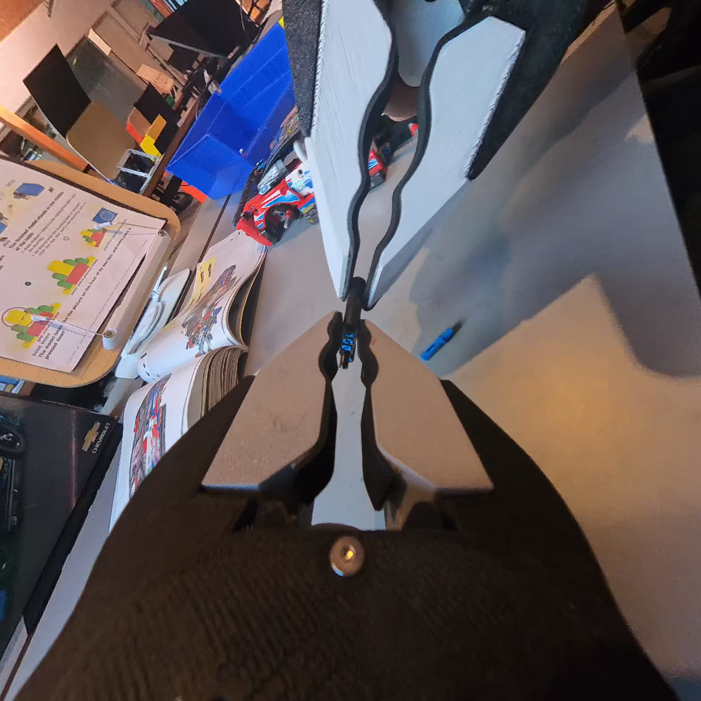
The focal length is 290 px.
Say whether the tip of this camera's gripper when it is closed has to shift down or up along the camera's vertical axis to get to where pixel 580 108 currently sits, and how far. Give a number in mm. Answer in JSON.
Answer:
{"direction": "up", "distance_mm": 135}

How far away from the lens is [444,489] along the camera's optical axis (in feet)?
0.210

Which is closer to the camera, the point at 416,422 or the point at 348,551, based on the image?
the point at 348,551

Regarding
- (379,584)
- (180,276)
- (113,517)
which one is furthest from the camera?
(180,276)

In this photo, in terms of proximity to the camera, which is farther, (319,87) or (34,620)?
(34,620)

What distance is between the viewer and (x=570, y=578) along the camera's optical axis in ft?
0.165

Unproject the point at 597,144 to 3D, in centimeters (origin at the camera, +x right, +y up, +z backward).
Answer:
(13.9, 11.6, -16.6)

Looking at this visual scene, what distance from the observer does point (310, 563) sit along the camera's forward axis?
4.9 centimetres

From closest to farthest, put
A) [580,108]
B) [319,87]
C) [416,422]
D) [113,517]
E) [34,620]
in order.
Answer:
[416,422] → [319,87] → [580,108] → [113,517] → [34,620]

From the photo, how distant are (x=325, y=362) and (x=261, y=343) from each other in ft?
0.701

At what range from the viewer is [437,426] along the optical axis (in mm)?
78

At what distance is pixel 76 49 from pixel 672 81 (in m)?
8.122

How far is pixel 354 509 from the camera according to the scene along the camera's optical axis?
168 millimetres

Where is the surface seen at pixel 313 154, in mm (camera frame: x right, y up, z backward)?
(-14, 75, -112)

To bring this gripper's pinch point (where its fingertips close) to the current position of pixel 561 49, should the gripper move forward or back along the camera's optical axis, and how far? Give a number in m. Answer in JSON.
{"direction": "back", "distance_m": 0.061}

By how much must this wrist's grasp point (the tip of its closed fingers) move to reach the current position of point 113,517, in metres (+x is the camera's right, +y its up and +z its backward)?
(-0.259, -0.198, -0.169)

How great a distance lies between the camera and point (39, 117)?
492.5 cm

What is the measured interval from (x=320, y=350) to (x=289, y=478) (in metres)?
0.051

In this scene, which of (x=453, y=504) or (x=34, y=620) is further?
(x=34, y=620)

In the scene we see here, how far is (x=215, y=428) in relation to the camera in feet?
0.256

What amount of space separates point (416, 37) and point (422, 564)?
17.2cm

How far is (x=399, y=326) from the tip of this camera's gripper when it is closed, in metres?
0.059

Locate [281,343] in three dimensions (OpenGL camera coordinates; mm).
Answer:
(-66, 7, -281)

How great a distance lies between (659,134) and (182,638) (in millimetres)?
407

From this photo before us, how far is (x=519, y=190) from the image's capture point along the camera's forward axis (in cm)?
18.6

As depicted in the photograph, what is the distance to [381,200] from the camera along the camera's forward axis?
27.5 cm

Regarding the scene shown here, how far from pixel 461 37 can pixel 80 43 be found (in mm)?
8178
